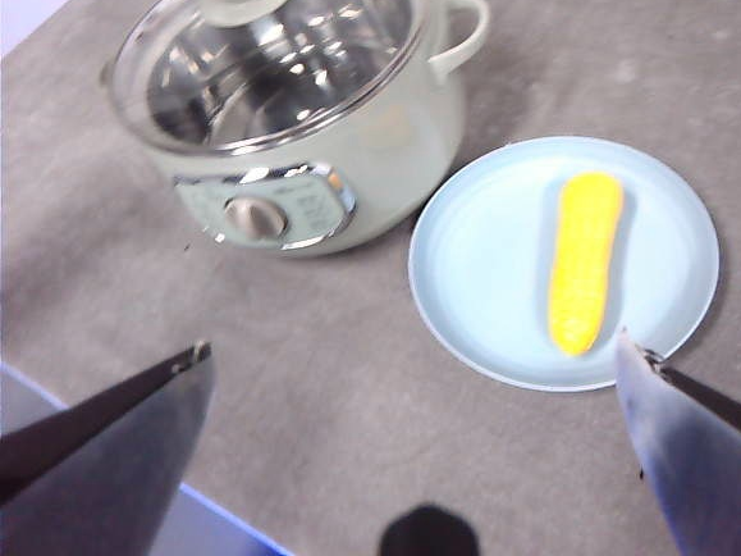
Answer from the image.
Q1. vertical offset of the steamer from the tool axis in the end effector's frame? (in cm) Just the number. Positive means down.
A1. -0.5

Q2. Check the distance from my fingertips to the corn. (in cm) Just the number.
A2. 25.4

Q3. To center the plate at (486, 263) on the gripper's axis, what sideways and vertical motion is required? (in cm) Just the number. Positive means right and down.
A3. (4.9, 9.0)

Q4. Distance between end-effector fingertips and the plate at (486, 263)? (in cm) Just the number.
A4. 28.8

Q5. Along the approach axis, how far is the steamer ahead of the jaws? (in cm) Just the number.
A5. 26.0

